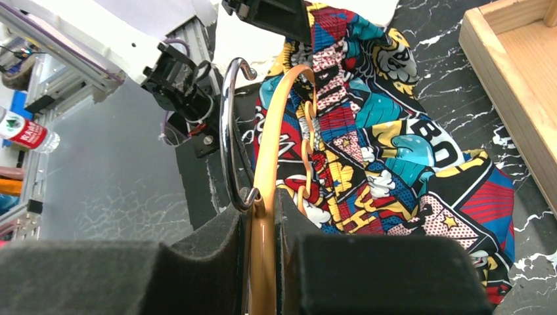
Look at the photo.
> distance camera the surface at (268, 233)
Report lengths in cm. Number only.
12.4
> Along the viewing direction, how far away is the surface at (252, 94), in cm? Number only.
54.0
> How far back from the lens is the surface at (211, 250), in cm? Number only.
7.0
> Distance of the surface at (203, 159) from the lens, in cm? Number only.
51.8
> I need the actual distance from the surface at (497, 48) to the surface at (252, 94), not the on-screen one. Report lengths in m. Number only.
0.373
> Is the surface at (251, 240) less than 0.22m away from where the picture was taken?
yes
